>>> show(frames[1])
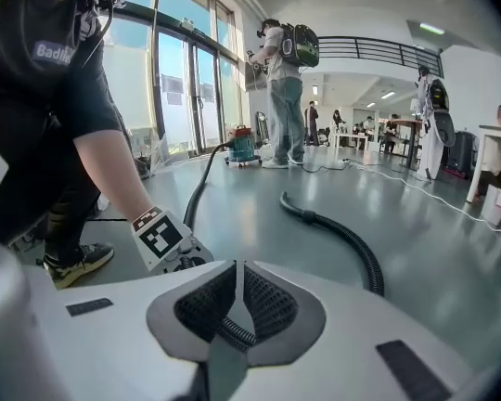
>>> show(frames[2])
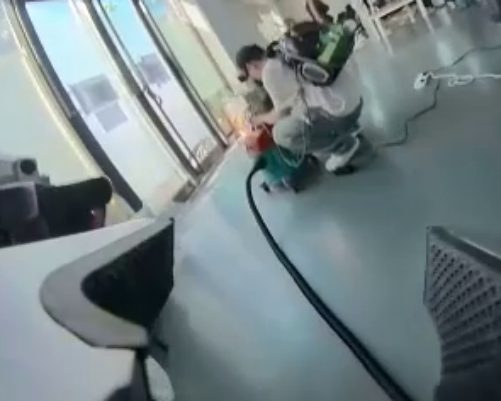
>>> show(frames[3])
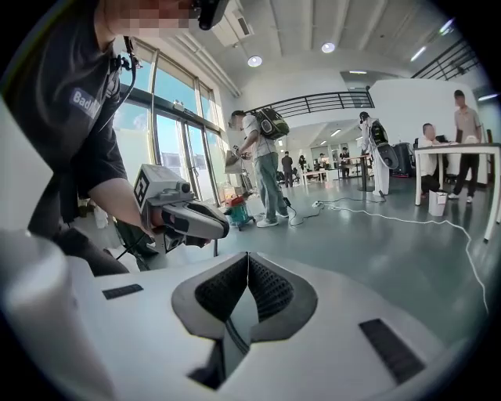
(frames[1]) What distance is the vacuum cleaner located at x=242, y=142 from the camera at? about 1.51 m
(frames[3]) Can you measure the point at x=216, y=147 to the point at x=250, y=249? about 3.69 m
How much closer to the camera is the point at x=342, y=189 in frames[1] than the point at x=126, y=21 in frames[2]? 1.59 m
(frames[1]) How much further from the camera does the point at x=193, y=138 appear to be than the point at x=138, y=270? about 2.08 m
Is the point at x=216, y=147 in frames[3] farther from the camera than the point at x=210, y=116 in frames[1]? yes
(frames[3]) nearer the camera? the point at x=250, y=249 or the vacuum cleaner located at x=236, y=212 the point at x=250, y=249
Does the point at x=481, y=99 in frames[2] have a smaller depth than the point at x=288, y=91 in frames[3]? yes
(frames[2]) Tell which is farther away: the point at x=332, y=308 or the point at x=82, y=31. the point at x=82, y=31
